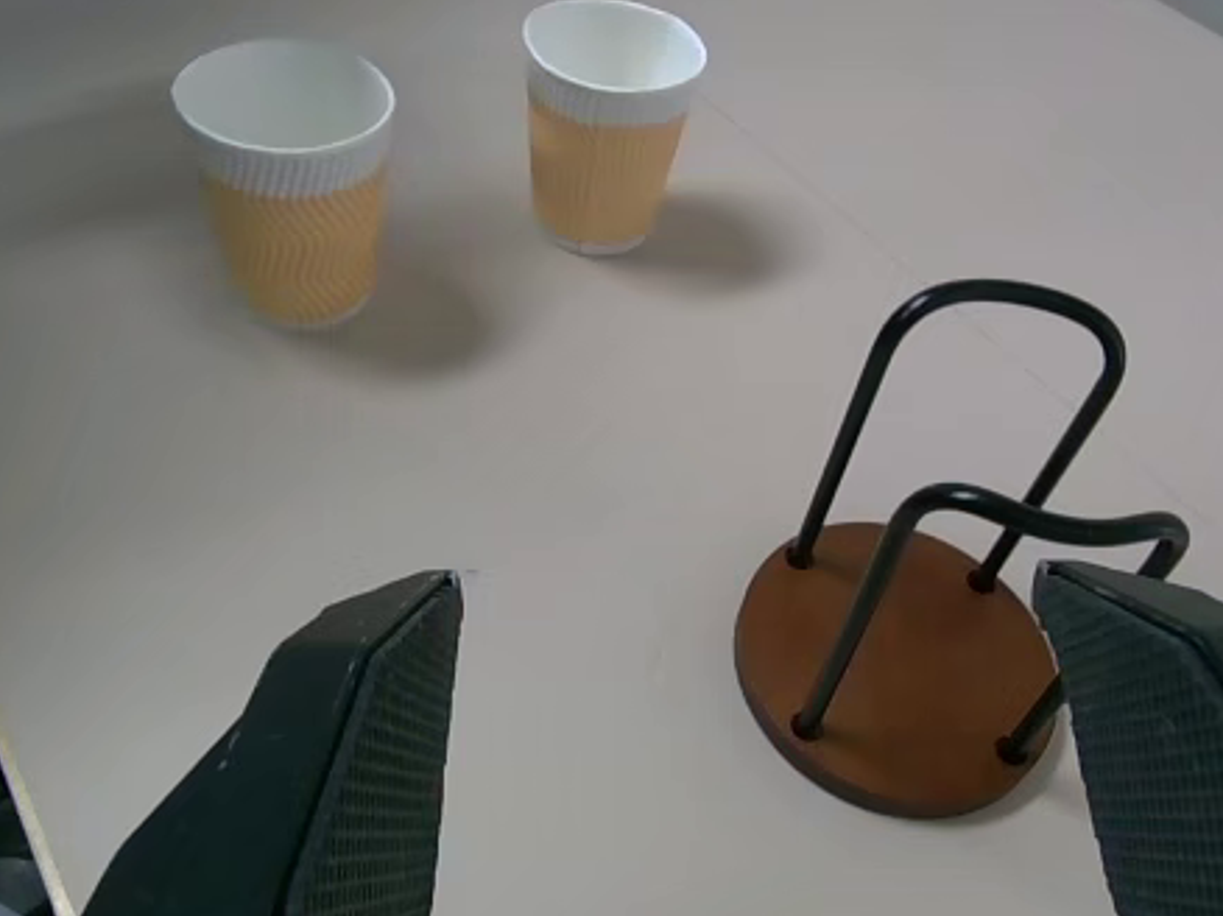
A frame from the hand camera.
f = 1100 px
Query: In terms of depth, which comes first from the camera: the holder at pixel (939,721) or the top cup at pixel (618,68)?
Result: holder
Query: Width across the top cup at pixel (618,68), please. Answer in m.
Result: 0.058
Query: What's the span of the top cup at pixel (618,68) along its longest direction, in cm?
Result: 9.8
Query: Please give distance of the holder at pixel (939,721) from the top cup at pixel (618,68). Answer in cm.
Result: 27.5
